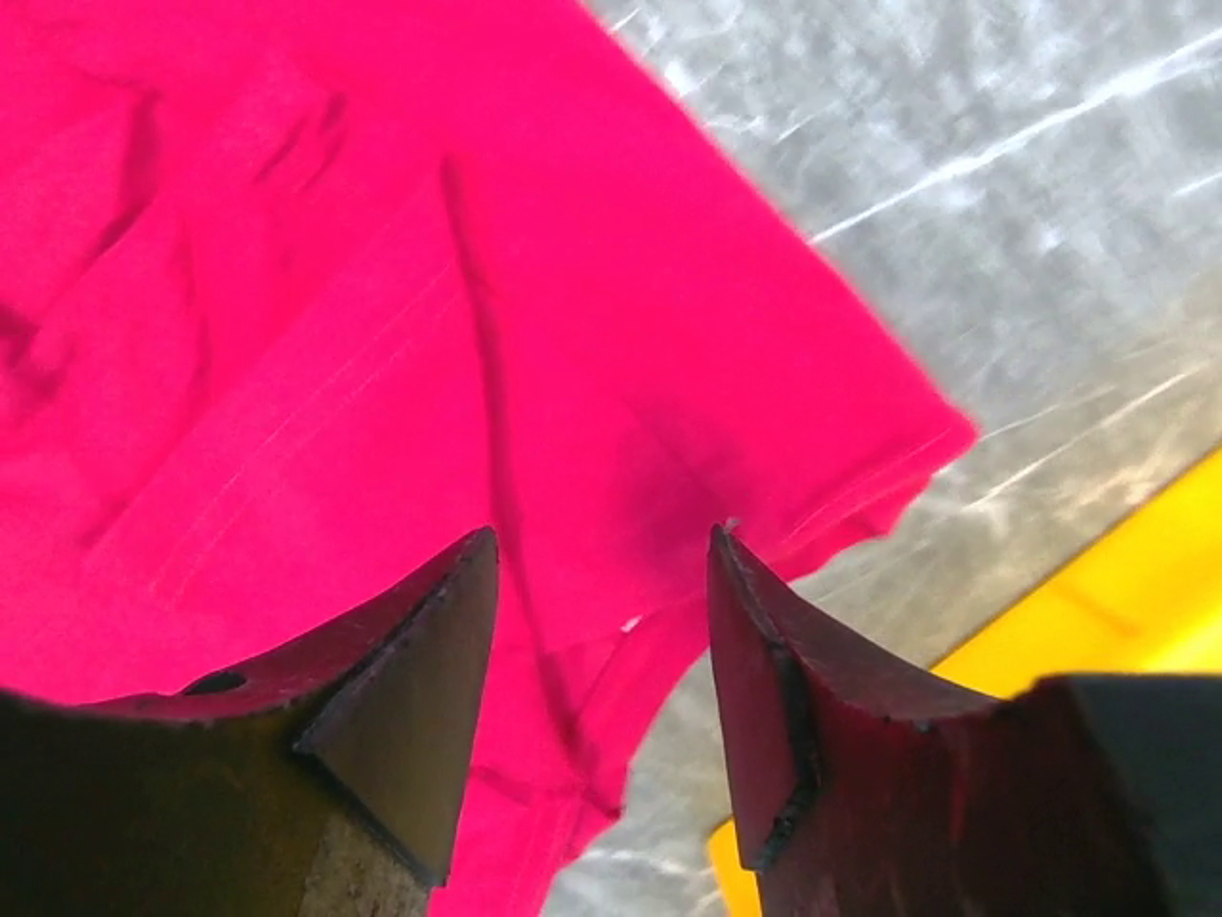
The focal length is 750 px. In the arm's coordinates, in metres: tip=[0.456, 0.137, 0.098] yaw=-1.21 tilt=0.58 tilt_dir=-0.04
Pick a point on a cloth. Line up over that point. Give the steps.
Cloth: pixel (375, 277)
Spot straight below the gripper: (547, 435)
Gap right in the picture: about -0.043 m
Gap up in the picture: about 0.046 m
Picture right, in the arm's axes = (cos(yaw), sin(yaw)) = (cos(-1.21), sin(-1.21)) = (0.353, -0.936)
Picture up, in the arm's axes = (-sin(yaw), cos(yaw)) = (0.936, 0.353)
Move = gap right * picture right + gap up * picture up = -0.043 * (0.353, -0.936) + 0.046 * (0.936, 0.353) = (0.028, 0.056) m
Target = tip + move = (0.456, 0.137) + (0.028, 0.056) = (0.484, 0.193) m
Distance to move = sqrt(0.028^2 + 0.056^2) = 0.063 m
Already lined up (within 0.02 m)? 0.063 >= 0.02, so no
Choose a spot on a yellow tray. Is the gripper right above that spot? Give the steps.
Yellow tray: pixel (1135, 606)
Spot straight below the gripper: (547, 435)
Gap right in the picture: about 0.199 m
Gap up in the picture: about -0.071 m
Picture right, in the arm's axes = (cos(yaw), sin(yaw)) = (cos(-1.21), sin(-1.21)) = (0.353, -0.936)
Picture up, in the arm's axes = (-sin(yaw), cos(yaw)) = (0.936, 0.353)
Move = gap right * picture right + gap up * picture up = 0.199 * (0.353, -0.936) + (-0.071) * (0.936, 0.353) = (0.004, -0.211) m
Target = tip + move = (0.456, 0.137) + (0.004, -0.211) = (0.460, -0.074) m
Distance to move = sqrt(0.004^2 + (-0.211)^2) = 0.211 m
Lined up (within 0.02 m)? 0.211 >= 0.02, so no
